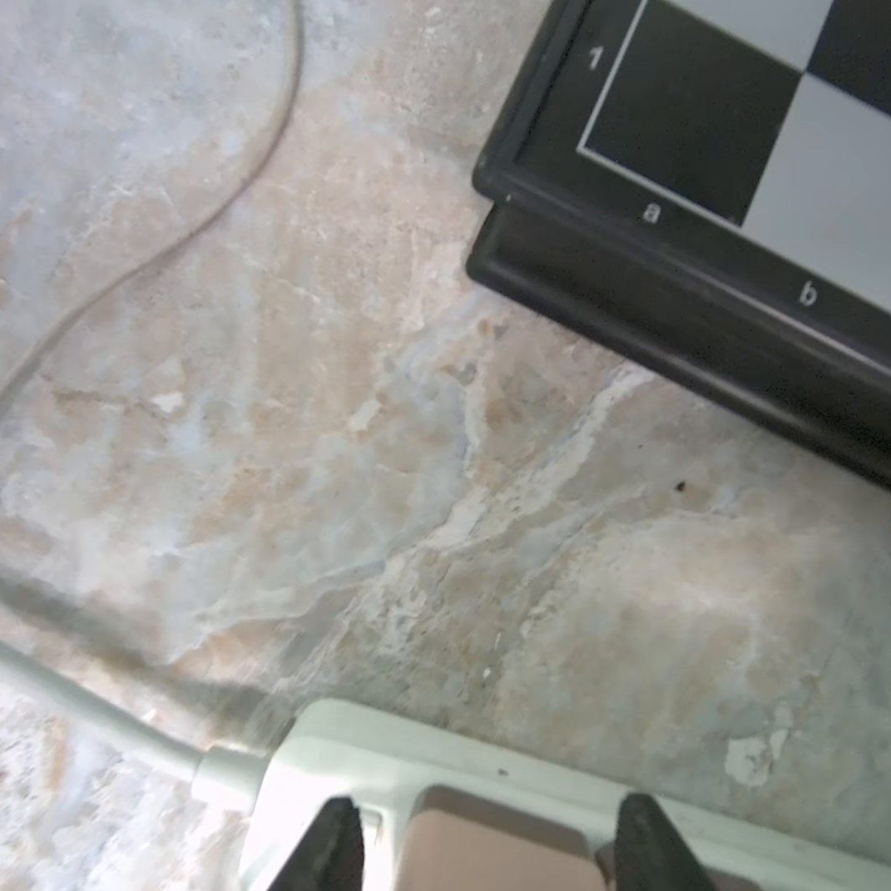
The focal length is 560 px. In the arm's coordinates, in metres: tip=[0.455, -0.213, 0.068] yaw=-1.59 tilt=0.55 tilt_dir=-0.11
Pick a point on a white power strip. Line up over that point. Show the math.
White power strip: at (370, 757)
Where the gripper would land: (475, 732)
Offset right in the image ~ -0.024 m
Offset up in the image ~ 0.001 m
Image right, in the arm's axes = (cos(yaw), sin(yaw)) = (cos(-1.59), sin(-1.59)) = (-0.019, -1.000)
Image up, in the arm's axes = (-sin(yaw), cos(yaw)) = (1.000, -0.019)
Move = offset right * image right + offset up * image up = -0.024 * (-0.019, -1.000) + 0.001 * (1.000, -0.019) = (0.001, 0.024) m
New position = tip + move = (0.455, -0.213) + (0.001, 0.024) = (0.456, -0.189) m
Distance to move = sqrt(0.001**2 + 0.024**2) = 0.024 m
Lined up before the move (within 0.02 m)? 0.024 >= 0.02, so no
